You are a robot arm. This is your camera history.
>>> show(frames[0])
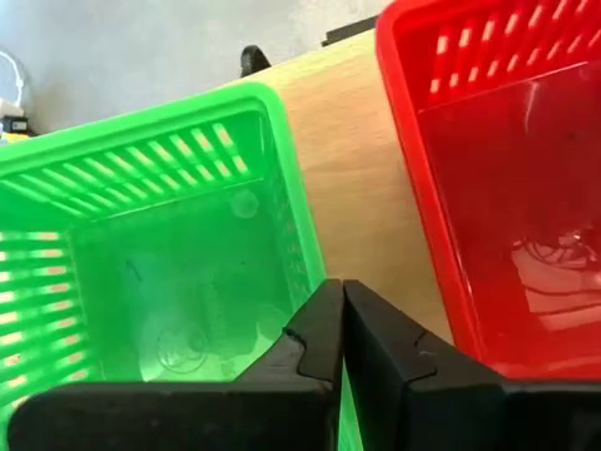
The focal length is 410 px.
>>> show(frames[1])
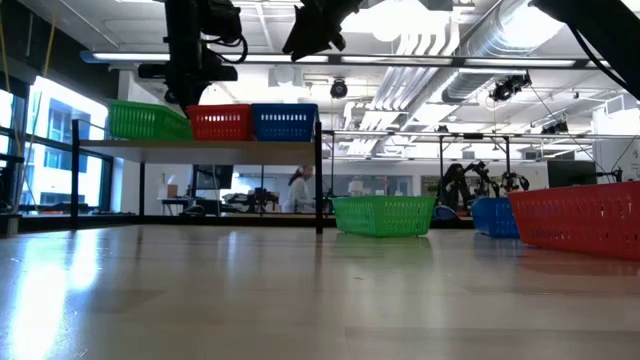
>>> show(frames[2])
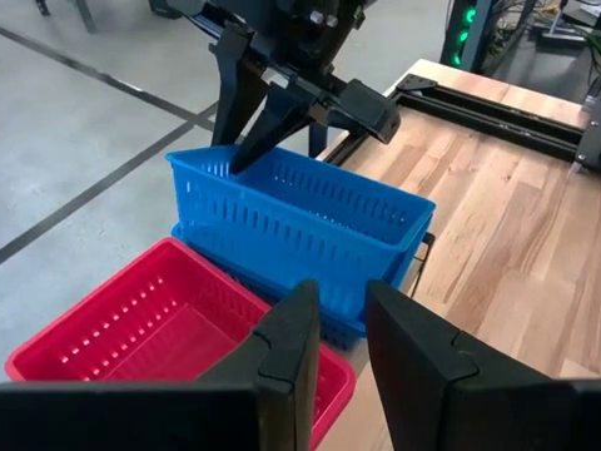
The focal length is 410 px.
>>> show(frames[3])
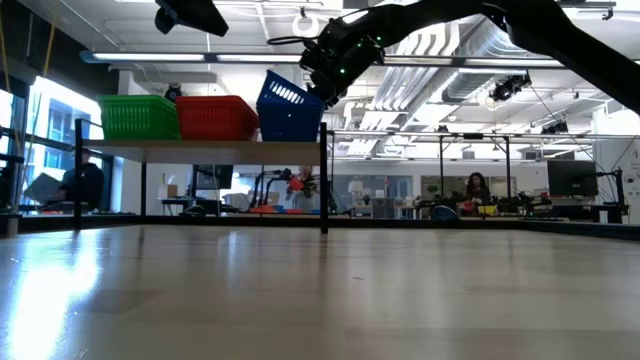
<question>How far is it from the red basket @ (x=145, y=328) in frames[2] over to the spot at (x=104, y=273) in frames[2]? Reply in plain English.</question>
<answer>Looks like 1409 millimetres.</answer>
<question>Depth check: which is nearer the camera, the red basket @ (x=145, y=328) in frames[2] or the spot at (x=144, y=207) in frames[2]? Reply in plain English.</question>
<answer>The closer one is the red basket @ (x=145, y=328) in frames[2].</answer>
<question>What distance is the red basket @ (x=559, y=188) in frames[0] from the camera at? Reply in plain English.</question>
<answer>The depth is 162 millimetres.</answer>
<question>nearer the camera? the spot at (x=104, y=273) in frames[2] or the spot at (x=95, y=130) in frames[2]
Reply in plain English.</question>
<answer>Going with the spot at (x=104, y=273) in frames[2].</answer>
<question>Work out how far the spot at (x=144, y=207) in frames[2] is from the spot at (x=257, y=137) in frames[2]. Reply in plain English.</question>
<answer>roughly 1592 millimetres</answer>
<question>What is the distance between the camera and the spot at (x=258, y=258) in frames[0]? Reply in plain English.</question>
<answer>I'd say 177 millimetres.</answer>
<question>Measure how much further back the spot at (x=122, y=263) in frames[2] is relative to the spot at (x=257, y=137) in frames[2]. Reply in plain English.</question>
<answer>My estimate is 1270 millimetres.</answer>
